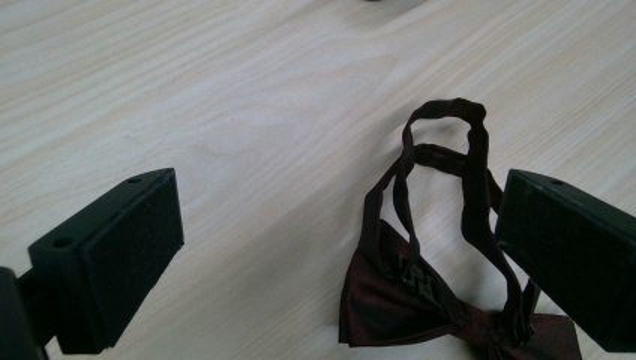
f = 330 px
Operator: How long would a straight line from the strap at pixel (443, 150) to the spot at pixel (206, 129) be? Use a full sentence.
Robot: Taking depth into account, the strap at pixel (443, 150) and the spot at pixel (206, 129) are 122mm apart.
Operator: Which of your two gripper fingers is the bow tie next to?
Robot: The bow tie is next to the finger on the right.
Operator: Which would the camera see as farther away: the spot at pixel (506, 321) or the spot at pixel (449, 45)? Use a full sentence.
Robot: From the camera's viewpoint, the farther of the spot at pixel (506, 321) and the spot at pixel (449, 45) is the spot at pixel (449, 45).
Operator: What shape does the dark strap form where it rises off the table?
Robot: An upright loop
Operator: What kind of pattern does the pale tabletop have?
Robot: Streaky wood grain
